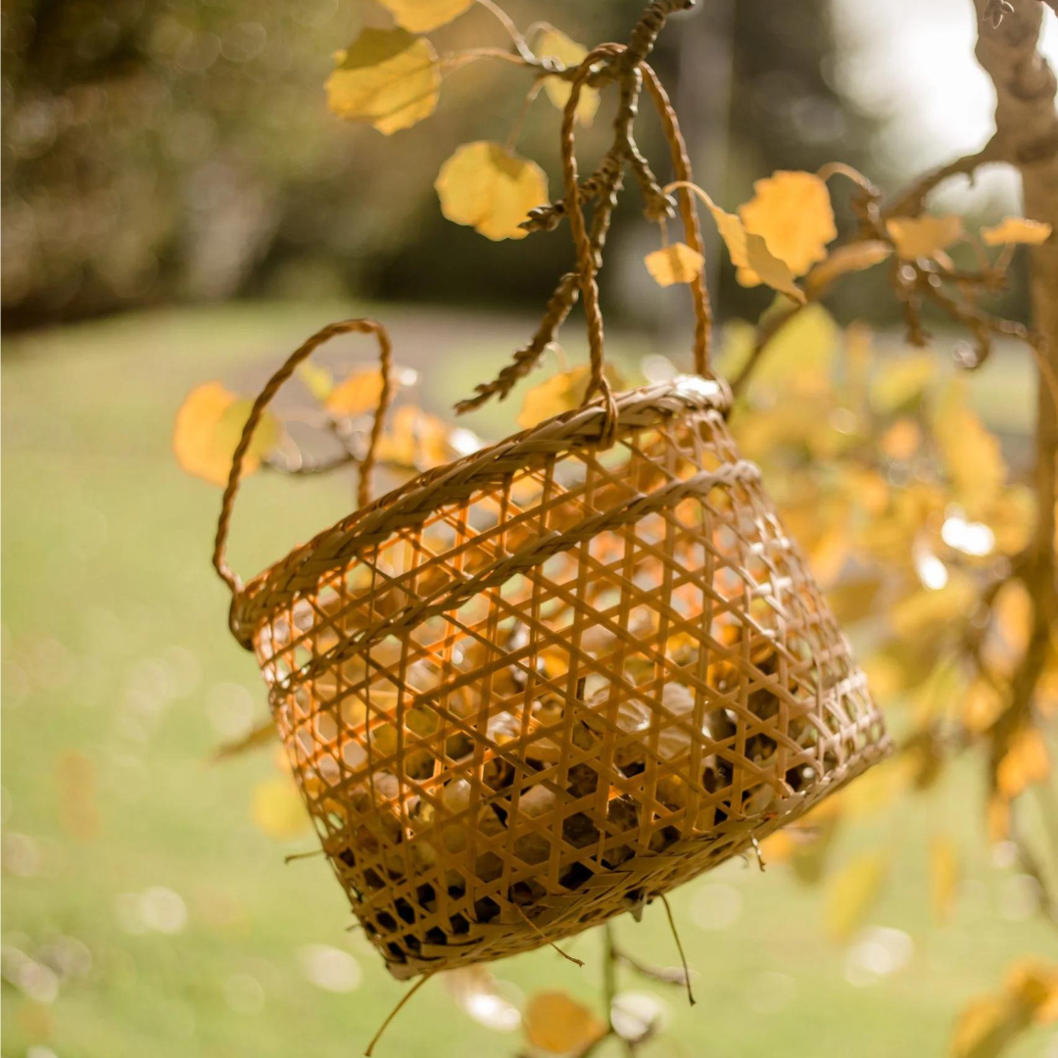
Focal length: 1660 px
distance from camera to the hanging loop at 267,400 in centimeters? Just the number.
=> 62.6
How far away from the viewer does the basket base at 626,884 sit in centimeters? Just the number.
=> 53.1
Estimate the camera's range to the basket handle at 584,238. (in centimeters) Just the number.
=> 55.4
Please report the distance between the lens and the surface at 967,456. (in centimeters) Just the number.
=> 82.9
